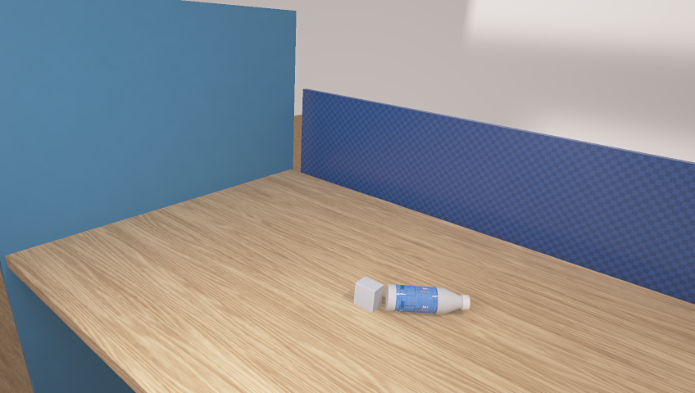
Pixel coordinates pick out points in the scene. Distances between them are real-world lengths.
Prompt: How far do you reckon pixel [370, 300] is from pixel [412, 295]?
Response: 3.2in

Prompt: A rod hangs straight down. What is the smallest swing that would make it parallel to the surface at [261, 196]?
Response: 90 degrees

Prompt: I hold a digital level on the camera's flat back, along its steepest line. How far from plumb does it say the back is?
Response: 22 degrees

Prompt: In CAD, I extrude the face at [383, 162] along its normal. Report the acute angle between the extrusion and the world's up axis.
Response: 90 degrees

